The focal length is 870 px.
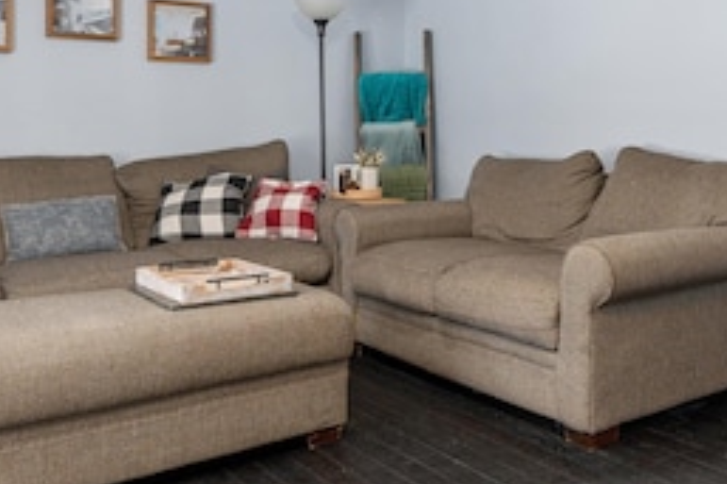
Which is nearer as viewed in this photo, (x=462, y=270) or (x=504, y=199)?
(x=462, y=270)

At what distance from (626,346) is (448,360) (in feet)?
2.65

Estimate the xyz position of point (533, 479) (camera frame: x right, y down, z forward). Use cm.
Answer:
(51, 69, 259)

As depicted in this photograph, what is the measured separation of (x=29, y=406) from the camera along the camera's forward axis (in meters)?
2.42

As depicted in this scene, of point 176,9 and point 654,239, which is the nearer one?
point 654,239

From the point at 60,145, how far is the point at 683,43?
10.0ft

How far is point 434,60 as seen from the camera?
5.32 meters

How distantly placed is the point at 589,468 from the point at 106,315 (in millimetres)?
1469

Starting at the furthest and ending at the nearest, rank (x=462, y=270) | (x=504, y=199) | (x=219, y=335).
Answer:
1. (x=504, y=199)
2. (x=462, y=270)
3. (x=219, y=335)

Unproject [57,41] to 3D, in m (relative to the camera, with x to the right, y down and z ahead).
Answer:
(-1.47, -1.01, 4.53)

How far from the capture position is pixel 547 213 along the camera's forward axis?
3.86 m

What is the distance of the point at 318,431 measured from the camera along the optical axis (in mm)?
2931

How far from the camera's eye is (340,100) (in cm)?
535

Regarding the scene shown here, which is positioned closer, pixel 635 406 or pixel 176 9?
pixel 635 406

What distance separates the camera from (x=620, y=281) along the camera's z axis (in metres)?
2.60

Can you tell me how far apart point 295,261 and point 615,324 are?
1.71 meters

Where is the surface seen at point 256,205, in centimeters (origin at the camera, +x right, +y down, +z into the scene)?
(-50, -20, 441)

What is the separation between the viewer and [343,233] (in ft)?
13.1

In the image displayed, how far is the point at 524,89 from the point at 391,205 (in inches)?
43.0

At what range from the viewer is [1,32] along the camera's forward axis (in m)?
4.40

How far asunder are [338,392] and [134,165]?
2.12 meters

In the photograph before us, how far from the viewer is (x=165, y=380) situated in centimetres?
258

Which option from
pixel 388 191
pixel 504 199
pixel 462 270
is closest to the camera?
pixel 462 270
